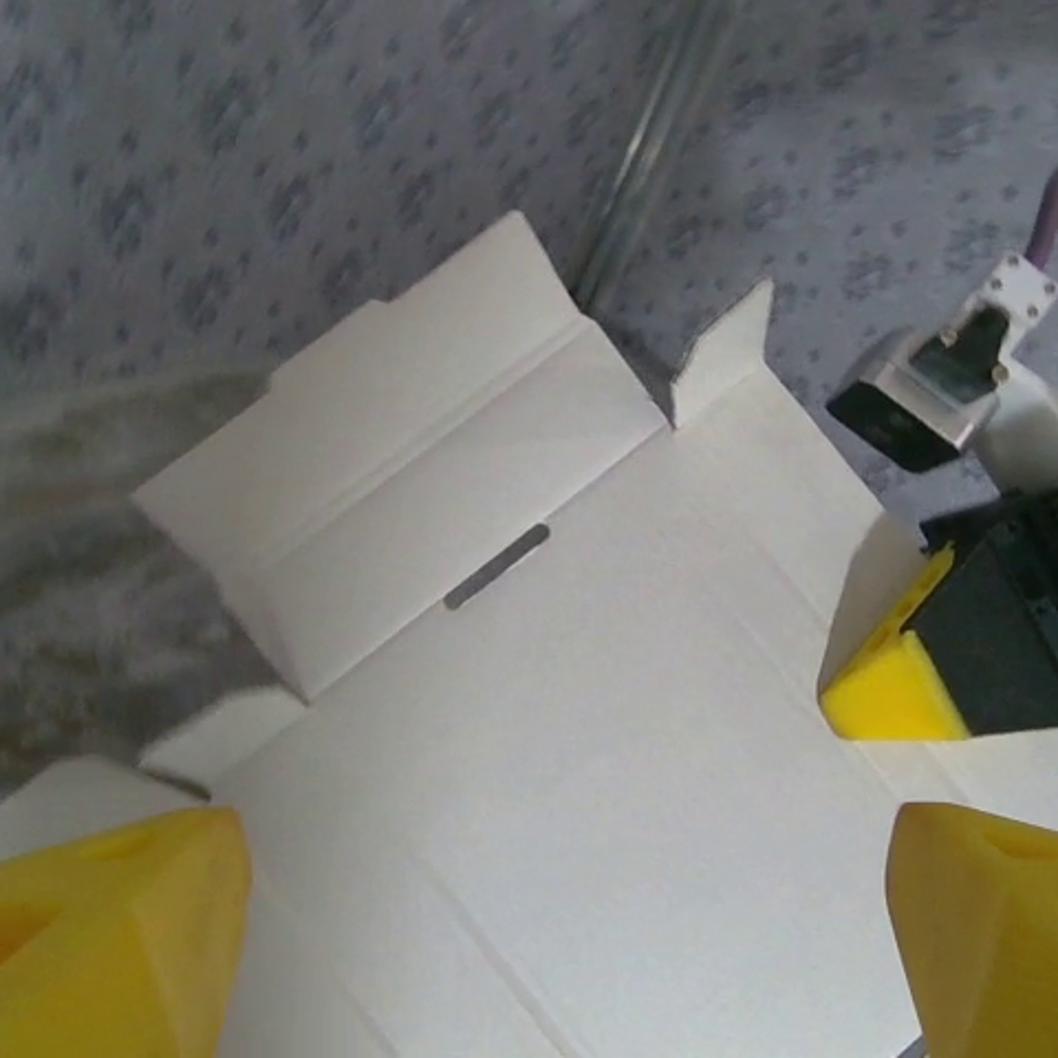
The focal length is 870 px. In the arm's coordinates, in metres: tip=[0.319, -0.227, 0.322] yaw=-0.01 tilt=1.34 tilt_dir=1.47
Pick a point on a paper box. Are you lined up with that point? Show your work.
Paper box: at (565, 706)
Going straight down, the gripper lands: below the image
Error right in the image ≈ 0.043 m
Error up in the image ≈ 0.117 m
Image right, in the arm's axes = (cos(yaw), sin(yaw)) = (cos(-0.01), sin(-0.01)) = (1.000, -0.010)
Image up, in the arm's axes = (-sin(yaw), cos(yaw)) = (0.010, 1.000)
Move = error right × image right + error up × image up = 0.043 × (1.000, -0.010) + 0.117 × (0.010, 1.000) = (0.044, 0.117) m
New position = tip + move = (0.319, -0.227) + (0.044, 0.117) = (0.363, -0.110) m
Distance to move = √(0.044² + 0.117²) = 0.125 m
Lined up (within 0.02 m)? 0.125 ≥ 0.02, so no
